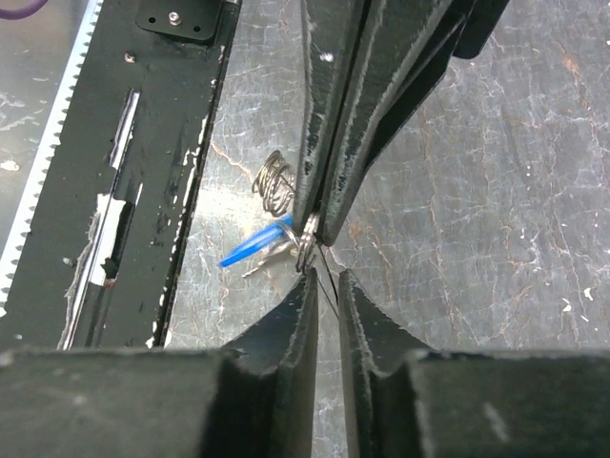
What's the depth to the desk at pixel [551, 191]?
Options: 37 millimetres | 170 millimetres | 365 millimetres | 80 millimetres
365 millimetres
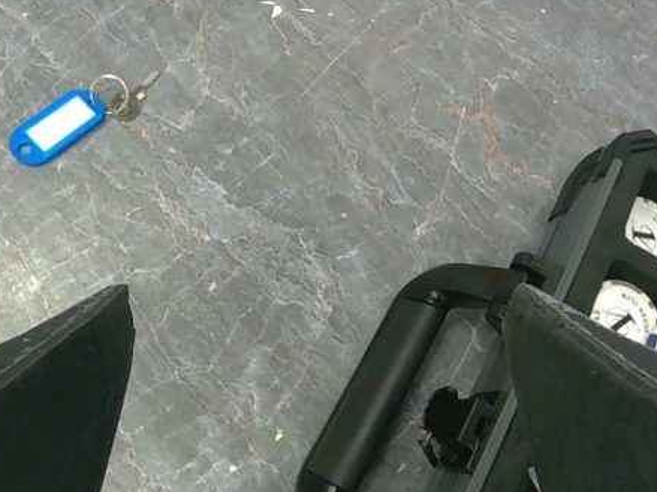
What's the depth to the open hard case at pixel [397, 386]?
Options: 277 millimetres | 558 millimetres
277 millimetres
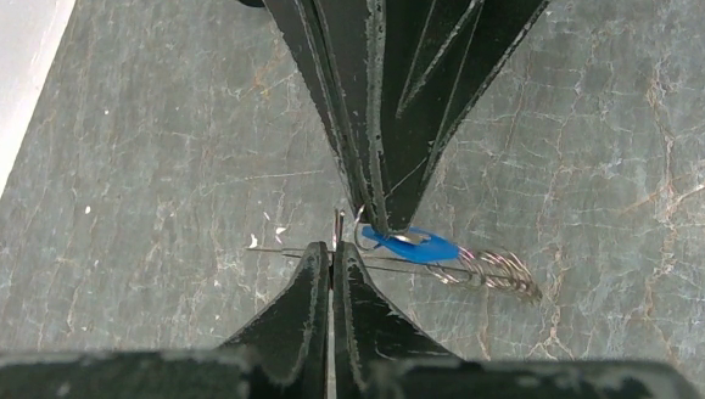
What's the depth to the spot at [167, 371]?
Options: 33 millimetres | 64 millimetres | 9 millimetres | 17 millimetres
33 millimetres
